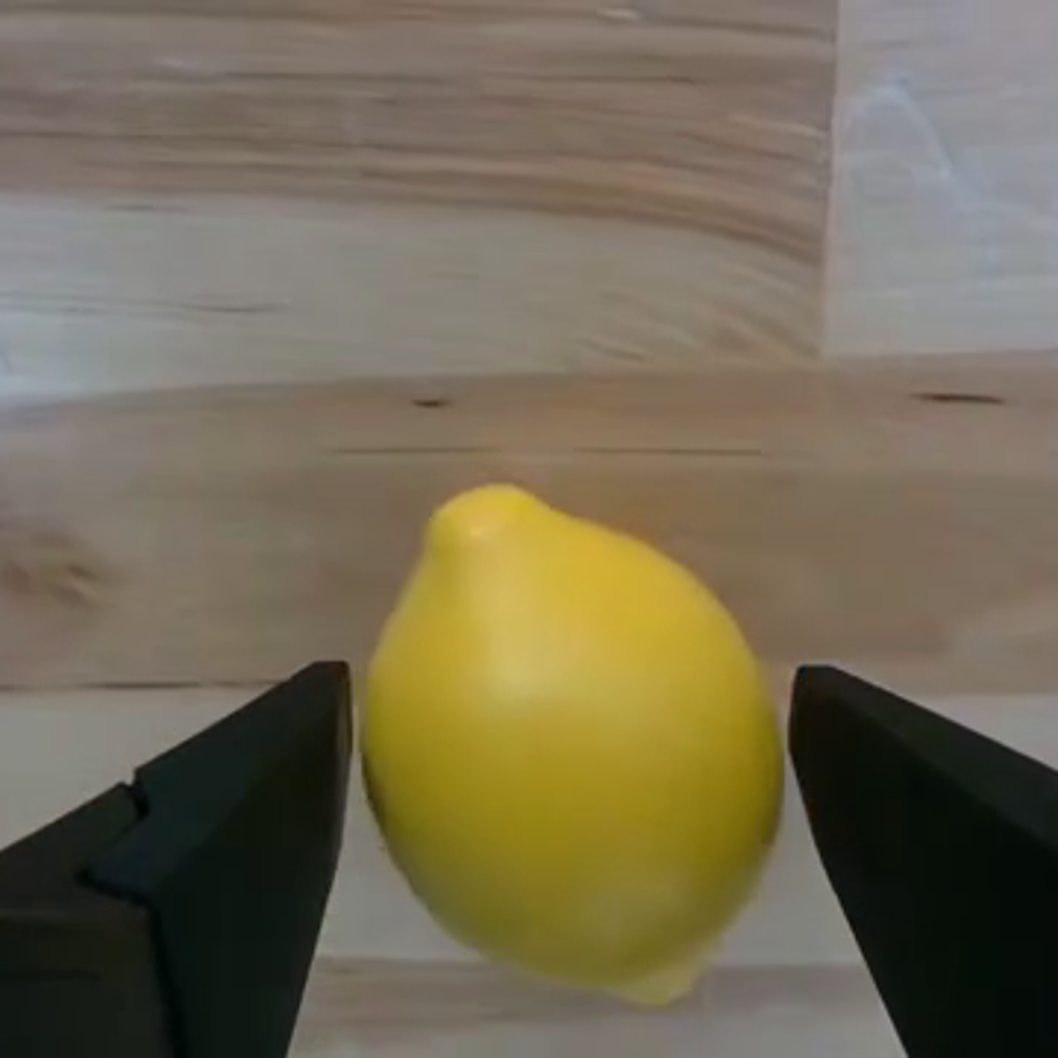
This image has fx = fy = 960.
Q1. what depth is the yellow lemon located at [568, 739] at
A1. Approx. 0.101 m.

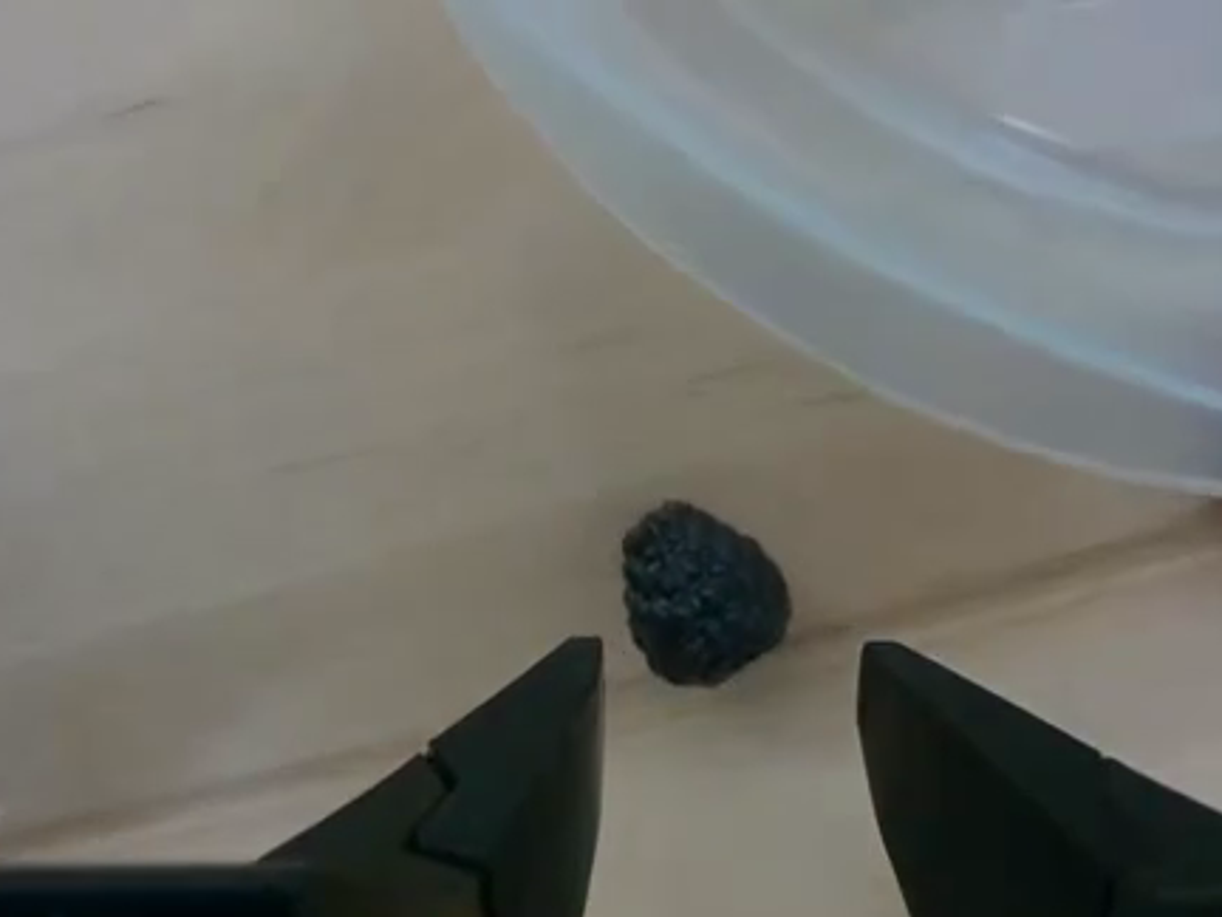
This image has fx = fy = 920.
Q2. what depth is the small dark berry located at [702, 590] at
A2. Approx. 0.140 m.

